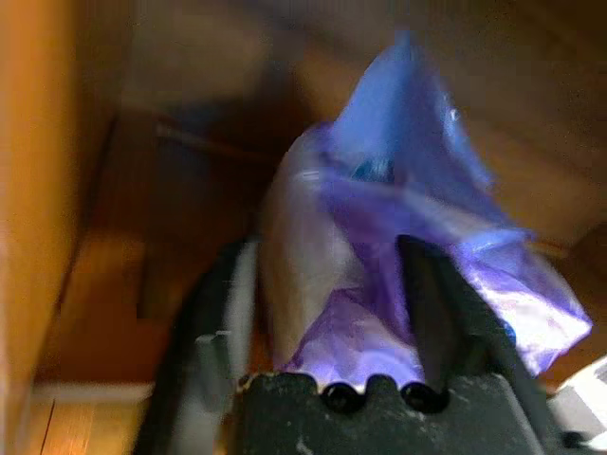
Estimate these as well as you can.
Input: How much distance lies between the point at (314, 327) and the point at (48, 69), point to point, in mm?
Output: I'd say 95 mm.
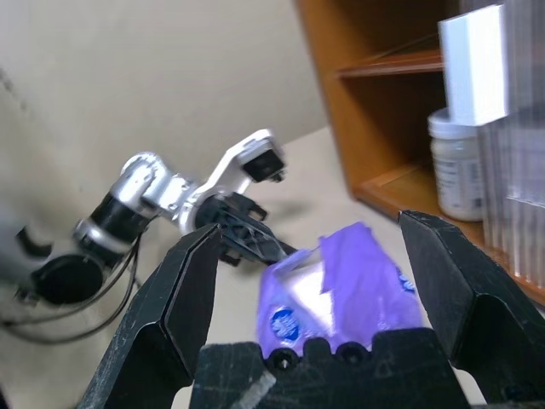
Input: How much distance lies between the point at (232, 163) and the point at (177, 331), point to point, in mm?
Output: I'd say 267 mm.
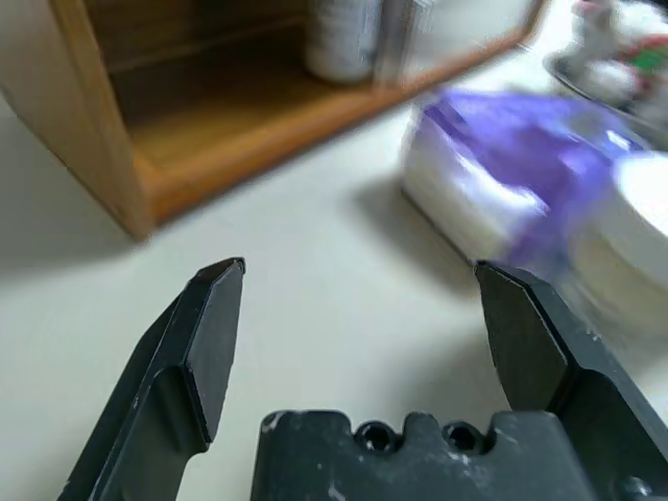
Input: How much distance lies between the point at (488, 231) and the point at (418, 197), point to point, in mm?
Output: I'd say 49 mm.
